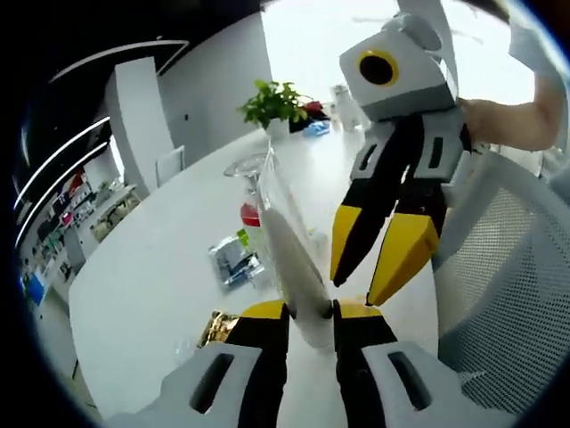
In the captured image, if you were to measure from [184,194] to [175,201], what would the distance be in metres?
0.049

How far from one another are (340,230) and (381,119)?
96mm

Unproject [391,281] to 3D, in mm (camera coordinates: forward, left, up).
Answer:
(74, -39, -28)

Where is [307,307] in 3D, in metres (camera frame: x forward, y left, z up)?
(0.094, -0.002, -0.048)

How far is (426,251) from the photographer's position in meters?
0.074

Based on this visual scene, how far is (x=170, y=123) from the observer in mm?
2404

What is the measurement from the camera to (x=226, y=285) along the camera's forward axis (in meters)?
0.247

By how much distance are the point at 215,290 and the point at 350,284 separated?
19.0 centimetres

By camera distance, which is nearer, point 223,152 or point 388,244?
point 388,244

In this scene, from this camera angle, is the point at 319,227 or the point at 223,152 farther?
the point at 223,152

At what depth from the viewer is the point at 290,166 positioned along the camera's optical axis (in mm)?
583

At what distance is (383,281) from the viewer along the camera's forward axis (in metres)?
0.077

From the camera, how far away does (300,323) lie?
3.97 inches

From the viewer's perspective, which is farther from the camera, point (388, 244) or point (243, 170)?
point (243, 170)

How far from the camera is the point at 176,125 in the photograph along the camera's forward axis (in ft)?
7.895

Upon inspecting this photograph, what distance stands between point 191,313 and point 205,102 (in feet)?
9.737

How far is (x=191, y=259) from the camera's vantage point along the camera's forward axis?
304 millimetres

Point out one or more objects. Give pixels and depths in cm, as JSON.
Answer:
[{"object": "potted plant", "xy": [275, 106], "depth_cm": 84.3}]
